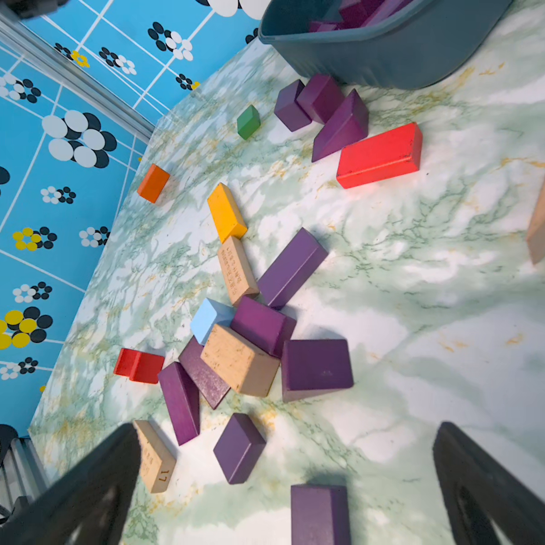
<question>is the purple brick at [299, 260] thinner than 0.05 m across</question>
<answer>Yep.</answer>
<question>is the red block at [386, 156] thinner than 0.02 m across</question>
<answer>Nope.</answer>
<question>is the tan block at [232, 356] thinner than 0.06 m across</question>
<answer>Yep.</answer>
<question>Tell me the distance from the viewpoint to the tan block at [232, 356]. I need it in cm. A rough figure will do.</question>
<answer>Roughly 22 cm.</answer>
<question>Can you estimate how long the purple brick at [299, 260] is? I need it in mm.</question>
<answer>Approximately 60 mm.</answer>
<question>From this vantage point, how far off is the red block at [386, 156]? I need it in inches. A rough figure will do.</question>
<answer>About 8 in from the camera.</answer>
